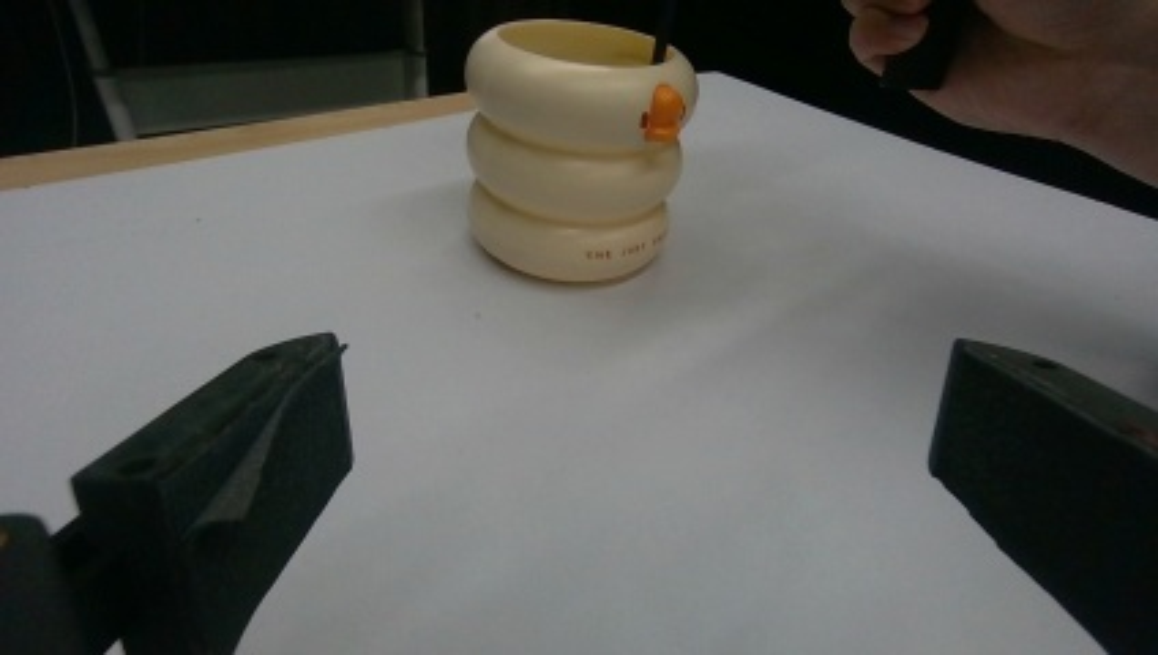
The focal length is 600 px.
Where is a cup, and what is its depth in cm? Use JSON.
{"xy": [585, 107], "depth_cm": 23.0}
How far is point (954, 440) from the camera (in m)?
0.09
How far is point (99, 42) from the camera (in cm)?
126.8
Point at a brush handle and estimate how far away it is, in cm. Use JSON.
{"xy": [913, 69], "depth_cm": 24.2}
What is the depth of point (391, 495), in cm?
18.4
